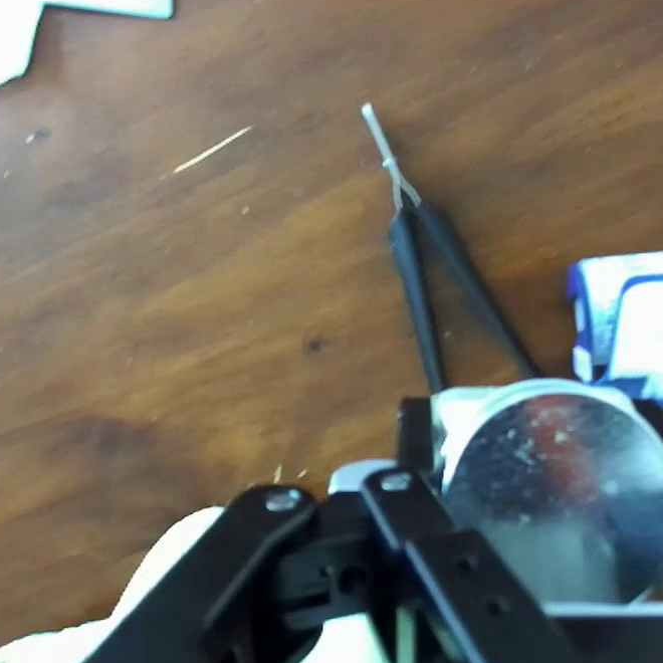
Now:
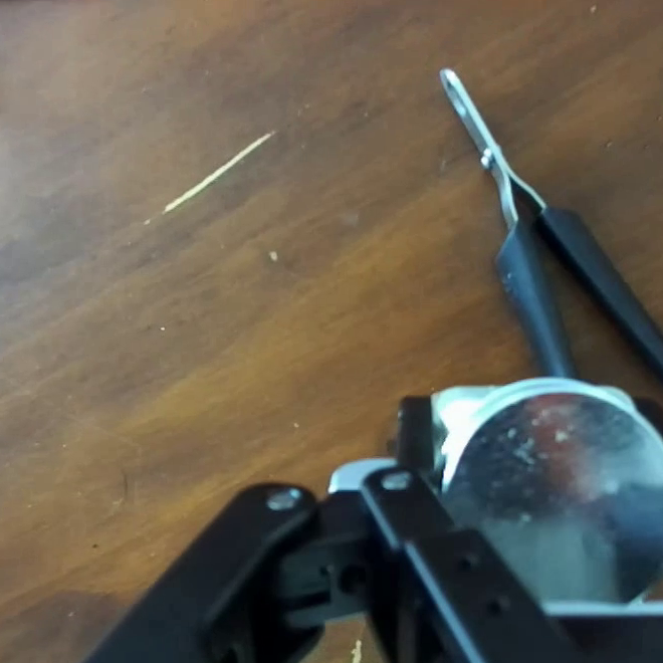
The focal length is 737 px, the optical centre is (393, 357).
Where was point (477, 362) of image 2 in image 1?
[371, 297]
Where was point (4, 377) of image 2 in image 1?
[60, 270]
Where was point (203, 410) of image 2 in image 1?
[190, 307]
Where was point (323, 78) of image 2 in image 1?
[288, 94]
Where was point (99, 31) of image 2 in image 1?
[140, 42]
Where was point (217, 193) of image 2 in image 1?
[211, 163]
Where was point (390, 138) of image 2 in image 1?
[329, 140]
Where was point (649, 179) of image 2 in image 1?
[497, 189]
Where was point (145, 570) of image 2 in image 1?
[144, 406]
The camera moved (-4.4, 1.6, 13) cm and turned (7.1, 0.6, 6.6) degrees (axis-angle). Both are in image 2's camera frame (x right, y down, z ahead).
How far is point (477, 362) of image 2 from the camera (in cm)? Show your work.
In image 1: (371, 297)
Lens distortion: small
Without the rotation = (371, 297) rotated by (-7.1, -0.6, -6.6) degrees = (362, 392)
Parallax in x = 362 - 477 = -115 px
Pixels from centre = 362 - 393 = -31 px
Depth = (focal length · move right - pixels from centre · move ahead) / parallax = (737 · (-4.4) - (-31) · 13) / (-115) = (-3242.8 - (-403)) / (-115) = -2839.8 / (-115) = 24.7 cm
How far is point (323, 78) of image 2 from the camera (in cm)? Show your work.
In image 1: (288, 94)
Lens distortion: small
Without the rotation = (288, 94) rotated by (-7.1, -0.6, -6.6) degrees = (260, 206)
Parallax in y = 206 - 78 = 128 px
Pixels from centre = 206 - 357 = -151 px
Depth = (focal length · move down - pixels from centre · move ahead) / parallax = (737 · 1.6 - (-151) · 13) / 128 = (1179.2 - (-1963)) / 128 = 3142.2 / 128 = 24.5 cm
